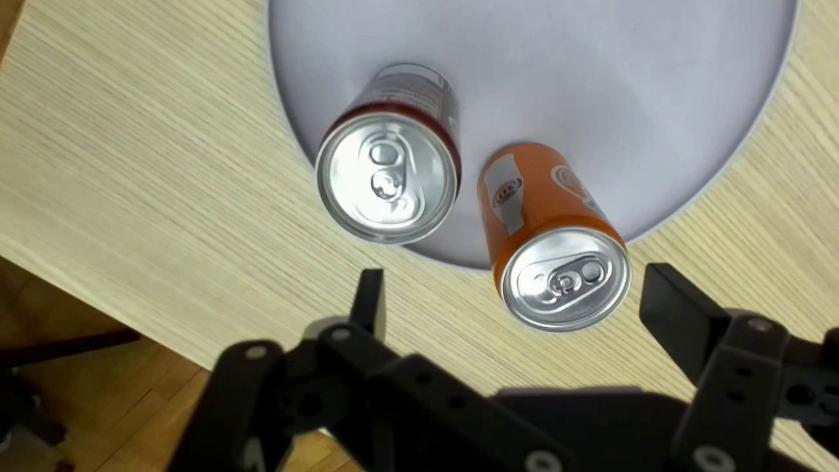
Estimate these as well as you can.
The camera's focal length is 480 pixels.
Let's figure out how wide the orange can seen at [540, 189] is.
5 centimeters
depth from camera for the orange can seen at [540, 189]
22 centimeters
